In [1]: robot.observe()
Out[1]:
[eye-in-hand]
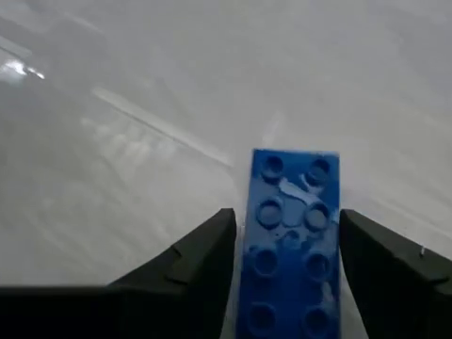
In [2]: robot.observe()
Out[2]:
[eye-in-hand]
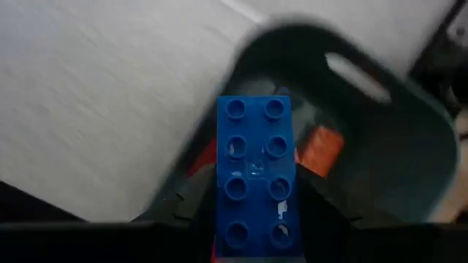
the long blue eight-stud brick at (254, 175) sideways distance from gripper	Left: 0.2 cm
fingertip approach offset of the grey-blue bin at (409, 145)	10.0 cm
